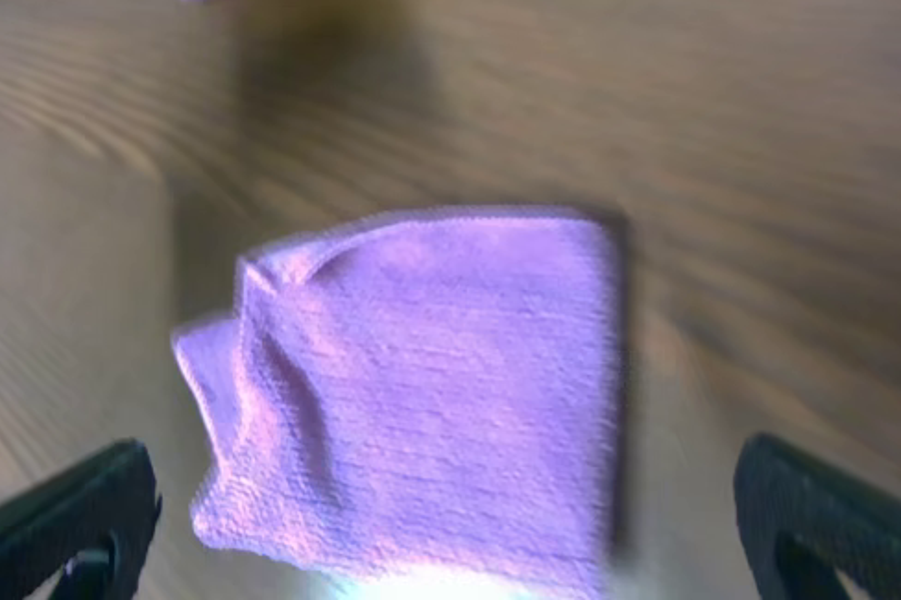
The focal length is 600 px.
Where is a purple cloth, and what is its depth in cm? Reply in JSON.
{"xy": [405, 375], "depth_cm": 21.1}
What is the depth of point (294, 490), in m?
0.206
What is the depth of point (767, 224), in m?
0.209
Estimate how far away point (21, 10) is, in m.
0.471
